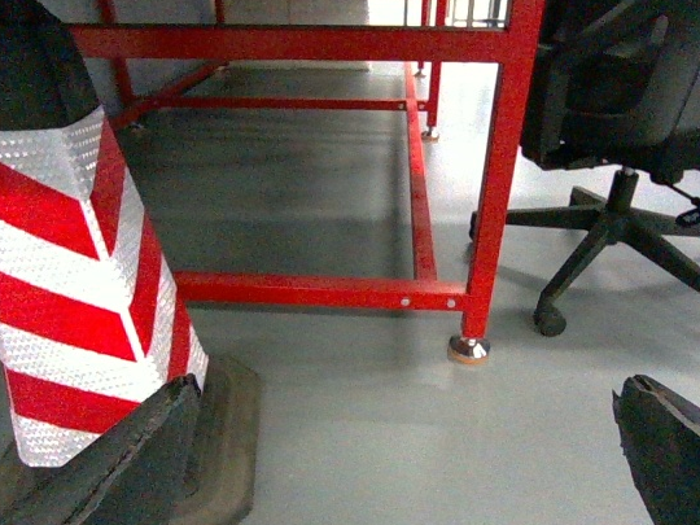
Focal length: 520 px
Q: What distance separates pixel (490, 239) from the camera (cm)?
A: Approximately 84.8 cm
Q: What distance separates pixel (101, 482) from the camera (cm)?
A: Approximately 7.2 cm
Q: What distance separates pixel (21, 338) from the camera (cm)?
A: Approximately 58.4 cm
Q: What distance separates pixel (77, 105) from the camera (cm)?
A: Approximately 53.4 cm
